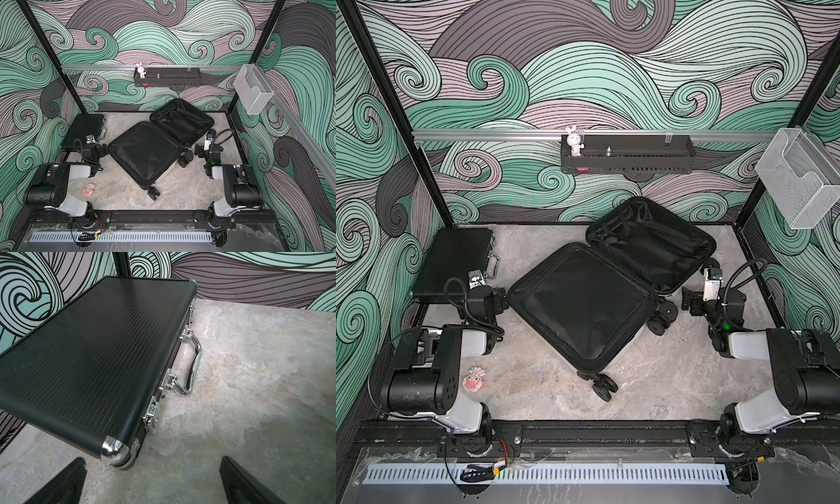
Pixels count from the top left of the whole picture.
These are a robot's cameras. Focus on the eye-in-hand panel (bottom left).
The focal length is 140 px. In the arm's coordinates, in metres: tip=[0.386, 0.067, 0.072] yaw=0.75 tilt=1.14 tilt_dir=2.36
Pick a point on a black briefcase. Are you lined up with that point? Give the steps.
Black briefcase: at (88, 350)
Spot straight below the gripper: (157, 472)
Offset right in the image ≈ -0.076 m
Offset up in the image ≈ 0.109 m
Image right, in the arm's axes = (cos(yaw), sin(yaw)) = (cos(0.75), sin(0.75)) = (0.732, 0.682)
Image up, in the arm's axes = (-sin(yaw), cos(yaw)) = (-0.682, 0.732)
Move = offset right × image right + offset up × image up = -0.076 × (0.732, 0.682) + 0.109 × (-0.682, 0.732) = (-0.130, 0.028) m
Goal = tip + move = (0.386, 0.067) + (-0.130, 0.028) = (0.256, 0.095) m
Distance to move = √((-0.130)² + 0.028²) = 0.133 m
Lined up (within 0.02 m)? 0.133 ≥ 0.02, so no
